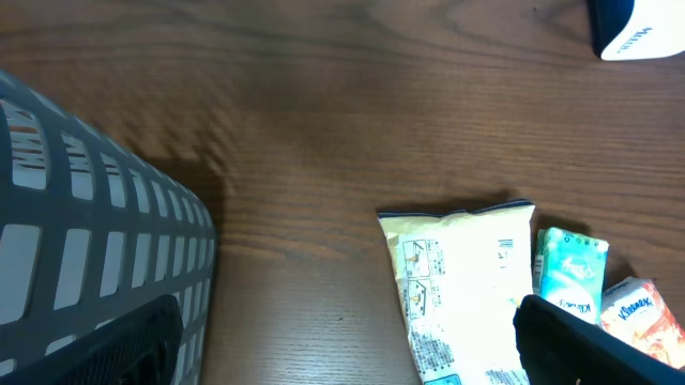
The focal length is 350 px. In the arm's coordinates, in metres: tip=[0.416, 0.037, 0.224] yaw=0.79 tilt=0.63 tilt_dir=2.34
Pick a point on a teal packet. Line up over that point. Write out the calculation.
Teal packet: pixel (572, 252)
Going straight down, the gripper lands at: (339, 271)
Error right in the image ≈ 0.199 m
Error up in the image ≈ 0.019 m
Image right, in the arm's axes = (cos(yaw), sin(yaw)) = (cos(0.79), sin(0.79)) = (0.704, 0.710)
Image up, in the arm's axes = (-sin(yaw), cos(yaw)) = (-0.710, 0.704)
Move = error right × image right + error up × image up = 0.199 × (0.704, 0.710) + 0.019 × (-0.710, 0.704) = (0.127, 0.155) m
Target = tip + move = (0.416, 0.037) + (0.127, 0.155) = (0.543, 0.192) m
Distance to move = √(0.127² + 0.155²) = 0.200 m
Already lined up (within 0.02 m)? 0.200 ≥ 0.02, so no
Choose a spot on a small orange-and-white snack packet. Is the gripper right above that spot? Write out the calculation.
Small orange-and-white snack packet: pixel (638, 320)
Going straight down, the gripper lands at: (339, 271)
Error right in the image ≈ 0.253 m
Error up in the image ≈ -0.037 m
Image right, in the arm's axes = (cos(yaw), sin(yaw)) = (cos(0.79), sin(0.79)) = (0.704, 0.710)
Image up, in the arm's axes = (-sin(yaw), cos(yaw)) = (-0.710, 0.704)
Move = error right × image right + error up × image up = 0.253 × (0.704, 0.710) + (-0.037) × (-0.710, 0.704) = (0.204, 0.154) m
Target = tip + move = (0.416, 0.037) + (0.204, 0.154) = (0.620, 0.191) m
Distance to move = √(0.204² + 0.154²) = 0.256 m
Lined up (within 0.02 m)? 0.256 ≥ 0.02, so no
